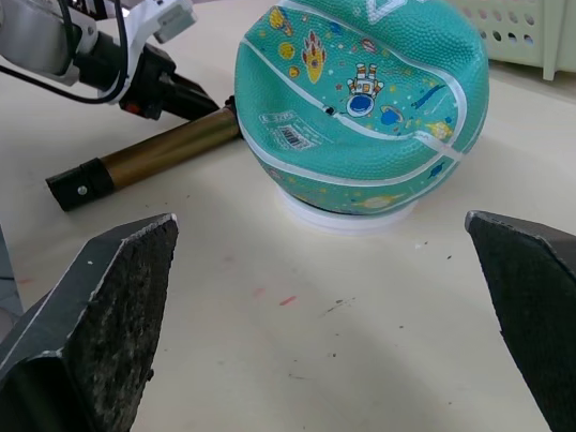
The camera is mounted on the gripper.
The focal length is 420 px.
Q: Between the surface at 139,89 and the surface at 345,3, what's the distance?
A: ~20.0 cm.
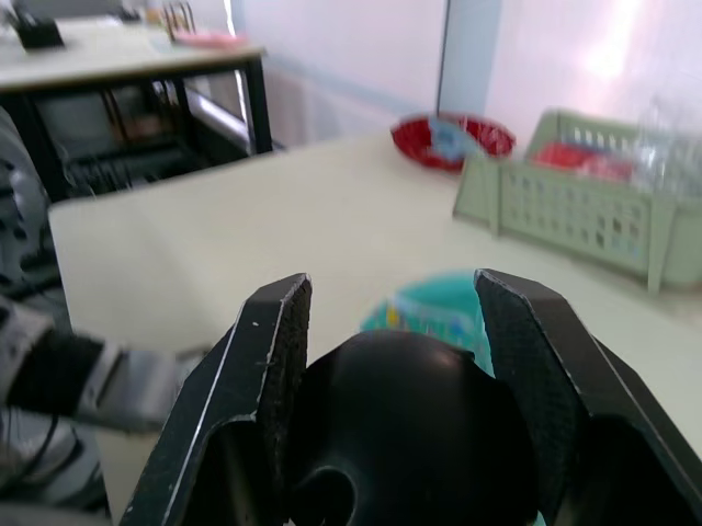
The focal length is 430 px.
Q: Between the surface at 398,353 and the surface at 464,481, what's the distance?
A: ~2.4 cm.
